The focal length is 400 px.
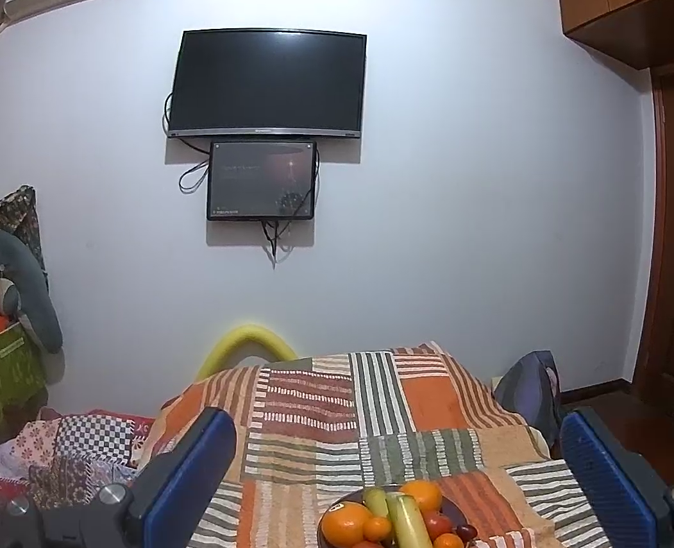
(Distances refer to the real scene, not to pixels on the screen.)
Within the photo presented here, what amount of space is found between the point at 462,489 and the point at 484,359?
1.304 meters

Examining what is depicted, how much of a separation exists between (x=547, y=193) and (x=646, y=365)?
1.216 m

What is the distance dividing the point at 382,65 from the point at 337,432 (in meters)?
1.385

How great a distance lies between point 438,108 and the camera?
1510mm

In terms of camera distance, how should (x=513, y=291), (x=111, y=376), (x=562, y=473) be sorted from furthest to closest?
(x=513, y=291)
(x=111, y=376)
(x=562, y=473)

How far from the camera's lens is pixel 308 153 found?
1.384 meters

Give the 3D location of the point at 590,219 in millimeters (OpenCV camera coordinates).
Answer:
(1281, -301, 1707)

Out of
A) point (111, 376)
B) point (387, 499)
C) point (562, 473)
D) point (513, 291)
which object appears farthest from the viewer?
point (513, 291)

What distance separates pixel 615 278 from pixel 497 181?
963 millimetres

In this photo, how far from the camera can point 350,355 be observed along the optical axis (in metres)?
0.909

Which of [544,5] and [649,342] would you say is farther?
[649,342]

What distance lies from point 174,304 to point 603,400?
229.4 centimetres

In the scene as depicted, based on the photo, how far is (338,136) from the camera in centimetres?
140.6

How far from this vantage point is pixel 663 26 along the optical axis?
107.0 cm

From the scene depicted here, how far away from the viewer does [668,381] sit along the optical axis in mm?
1539

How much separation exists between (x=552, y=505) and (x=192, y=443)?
552 mm

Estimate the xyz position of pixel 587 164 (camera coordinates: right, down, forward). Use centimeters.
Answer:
(124.6, -58.6, 166.0)

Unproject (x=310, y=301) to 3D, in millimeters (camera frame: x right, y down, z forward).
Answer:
(-104, 108, 1540)

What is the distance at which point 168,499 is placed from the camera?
76 mm

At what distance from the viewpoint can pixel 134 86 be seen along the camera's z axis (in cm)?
130.6

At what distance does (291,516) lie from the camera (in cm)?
47.3

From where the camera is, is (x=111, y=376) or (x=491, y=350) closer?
(x=111, y=376)
